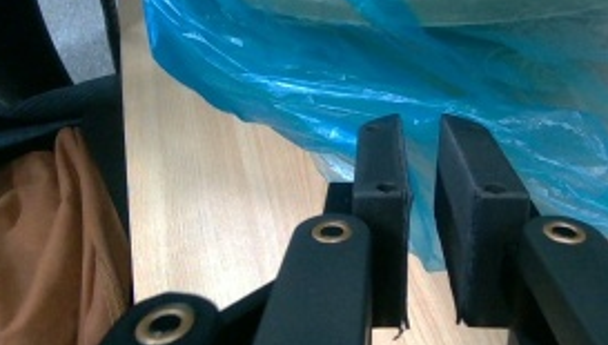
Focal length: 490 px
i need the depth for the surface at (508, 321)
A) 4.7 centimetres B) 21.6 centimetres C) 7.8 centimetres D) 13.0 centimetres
C
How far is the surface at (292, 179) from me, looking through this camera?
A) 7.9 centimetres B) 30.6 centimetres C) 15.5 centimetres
B
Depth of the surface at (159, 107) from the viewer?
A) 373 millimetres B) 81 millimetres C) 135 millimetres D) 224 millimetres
A
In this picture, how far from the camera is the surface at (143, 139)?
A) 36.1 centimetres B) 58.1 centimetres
A
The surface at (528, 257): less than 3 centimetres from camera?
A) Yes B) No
B
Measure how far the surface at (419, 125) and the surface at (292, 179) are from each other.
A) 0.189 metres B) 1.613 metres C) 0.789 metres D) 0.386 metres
A
